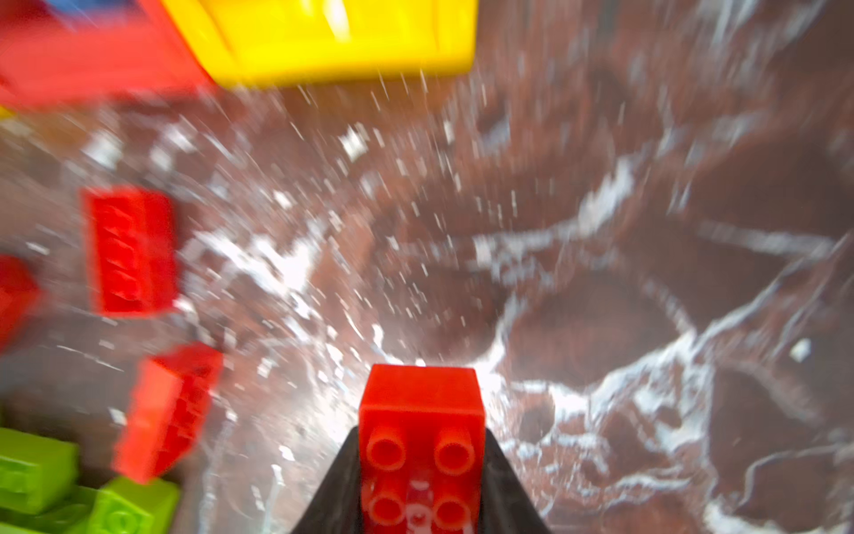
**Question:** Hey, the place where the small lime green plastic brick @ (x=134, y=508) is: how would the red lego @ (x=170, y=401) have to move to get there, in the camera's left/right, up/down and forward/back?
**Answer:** left by 3.7 cm / down by 6.6 cm / forward by 1.9 cm

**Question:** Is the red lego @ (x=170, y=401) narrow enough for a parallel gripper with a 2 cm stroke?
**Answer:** nope

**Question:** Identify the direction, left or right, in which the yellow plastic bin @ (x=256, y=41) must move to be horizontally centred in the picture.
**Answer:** right

